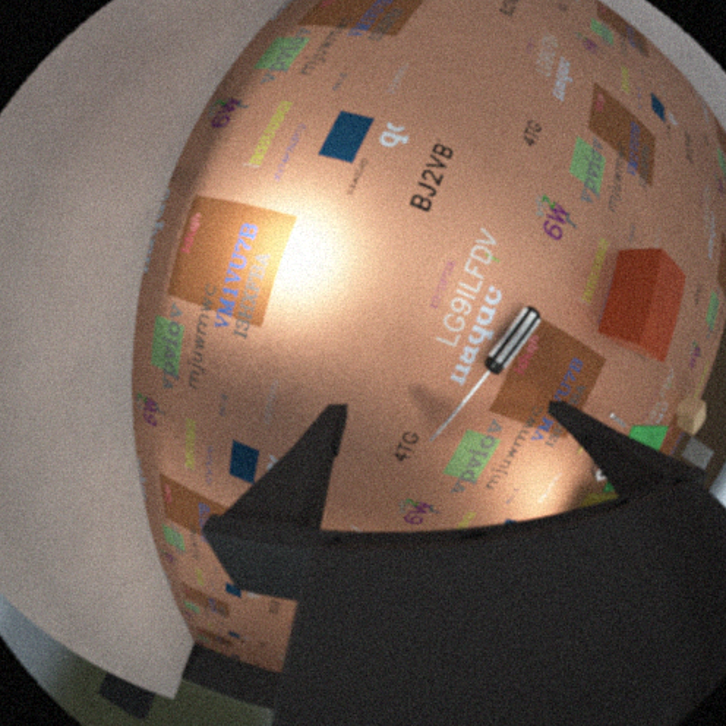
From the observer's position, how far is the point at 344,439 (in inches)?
9.87

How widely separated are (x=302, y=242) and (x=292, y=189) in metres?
0.047

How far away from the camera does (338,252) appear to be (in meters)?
0.209

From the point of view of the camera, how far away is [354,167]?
0.190 m

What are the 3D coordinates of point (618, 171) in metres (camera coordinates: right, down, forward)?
(0.259, -0.204, 0.162)

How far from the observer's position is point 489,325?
217 millimetres

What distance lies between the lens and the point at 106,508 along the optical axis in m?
0.214

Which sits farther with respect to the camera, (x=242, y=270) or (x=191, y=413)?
(x=191, y=413)

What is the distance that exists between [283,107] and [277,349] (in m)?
0.220

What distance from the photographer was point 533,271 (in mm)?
202

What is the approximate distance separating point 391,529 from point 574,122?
47.9 cm

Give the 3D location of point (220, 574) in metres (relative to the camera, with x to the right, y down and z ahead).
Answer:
(-0.241, 0.340, 0.336)

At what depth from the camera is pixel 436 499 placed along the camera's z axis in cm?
26.6

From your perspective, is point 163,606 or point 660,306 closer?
point 660,306

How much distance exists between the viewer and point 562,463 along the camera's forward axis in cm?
24.9

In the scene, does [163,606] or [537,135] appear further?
[163,606]

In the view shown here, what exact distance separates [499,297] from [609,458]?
16.8 cm
